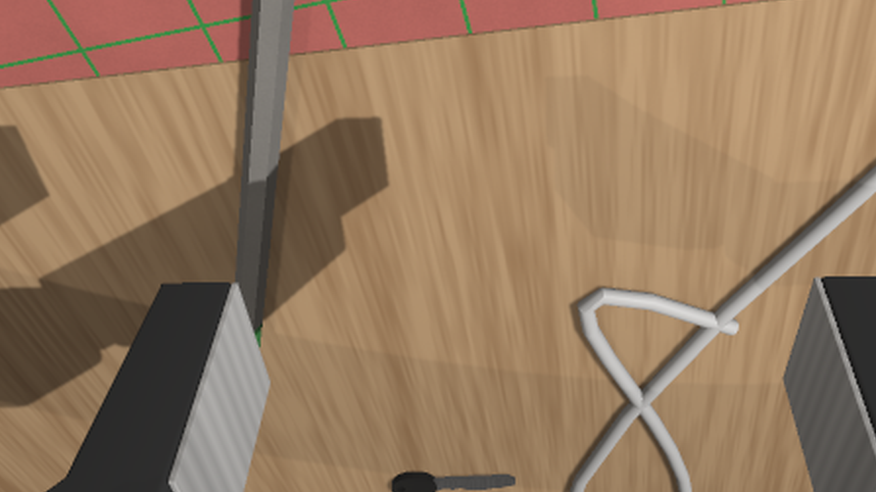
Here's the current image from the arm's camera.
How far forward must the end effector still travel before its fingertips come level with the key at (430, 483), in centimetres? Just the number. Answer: 11.1
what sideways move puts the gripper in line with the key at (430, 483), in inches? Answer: left 1.4
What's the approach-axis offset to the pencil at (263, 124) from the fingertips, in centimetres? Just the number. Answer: 9.5
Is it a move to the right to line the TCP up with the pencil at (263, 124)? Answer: no
